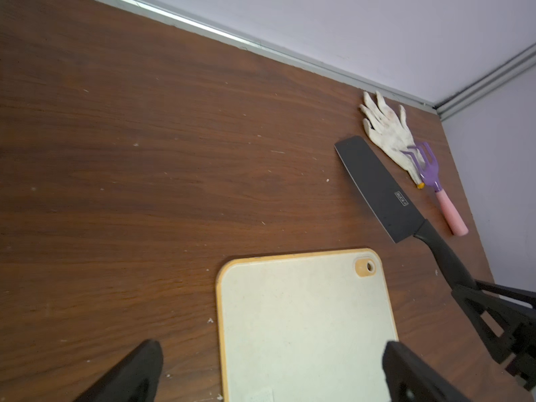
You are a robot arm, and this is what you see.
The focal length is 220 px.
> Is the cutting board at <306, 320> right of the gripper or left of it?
Right
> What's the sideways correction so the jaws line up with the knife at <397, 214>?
Right by 19.0 centimeters
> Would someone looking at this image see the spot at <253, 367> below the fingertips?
Yes
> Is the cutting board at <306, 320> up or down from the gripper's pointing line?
Down
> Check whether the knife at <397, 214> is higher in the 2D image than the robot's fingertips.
Yes
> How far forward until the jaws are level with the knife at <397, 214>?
24.3 centimeters
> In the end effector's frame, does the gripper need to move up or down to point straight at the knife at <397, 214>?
Down
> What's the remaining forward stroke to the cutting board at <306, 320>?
12.7 centimeters
